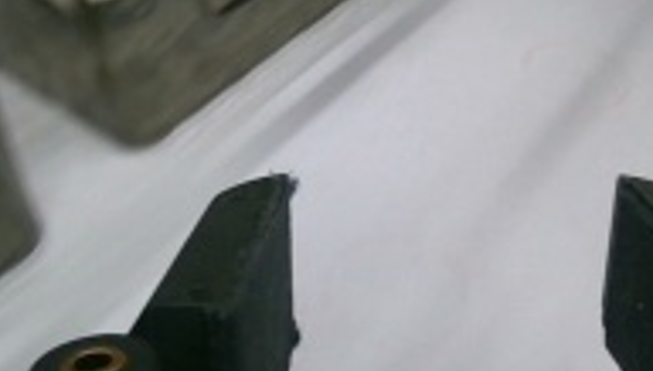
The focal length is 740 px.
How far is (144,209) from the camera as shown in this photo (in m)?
0.22

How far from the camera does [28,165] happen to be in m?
0.23

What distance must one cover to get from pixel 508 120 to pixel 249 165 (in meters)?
0.09

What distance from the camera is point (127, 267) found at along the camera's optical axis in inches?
8.14

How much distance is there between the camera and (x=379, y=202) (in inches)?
8.81

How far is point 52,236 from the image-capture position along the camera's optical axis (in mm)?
214

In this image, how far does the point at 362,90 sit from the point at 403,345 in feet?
0.33

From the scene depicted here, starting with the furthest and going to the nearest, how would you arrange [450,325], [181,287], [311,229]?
[311,229], [450,325], [181,287]

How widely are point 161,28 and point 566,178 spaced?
0.13 meters

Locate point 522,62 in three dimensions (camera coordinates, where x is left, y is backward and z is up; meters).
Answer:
(-0.073, -0.271, 0.046)

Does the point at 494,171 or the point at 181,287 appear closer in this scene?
the point at 181,287

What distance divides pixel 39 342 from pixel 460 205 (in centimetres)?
12.2

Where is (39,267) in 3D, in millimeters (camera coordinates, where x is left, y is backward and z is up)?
(77, -206, -22)

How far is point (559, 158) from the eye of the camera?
23.8 cm

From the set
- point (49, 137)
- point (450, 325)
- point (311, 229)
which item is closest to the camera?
point (450, 325)

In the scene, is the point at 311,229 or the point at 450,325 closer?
the point at 450,325

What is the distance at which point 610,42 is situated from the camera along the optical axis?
28.0 cm

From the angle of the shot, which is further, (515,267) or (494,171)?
(494,171)

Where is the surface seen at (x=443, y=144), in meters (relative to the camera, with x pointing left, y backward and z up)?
(-0.039, -0.241, 0.013)

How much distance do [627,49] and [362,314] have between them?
0.16 metres

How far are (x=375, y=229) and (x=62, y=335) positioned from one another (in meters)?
0.09

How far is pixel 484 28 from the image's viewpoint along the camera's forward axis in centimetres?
28.4

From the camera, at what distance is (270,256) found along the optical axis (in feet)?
0.29
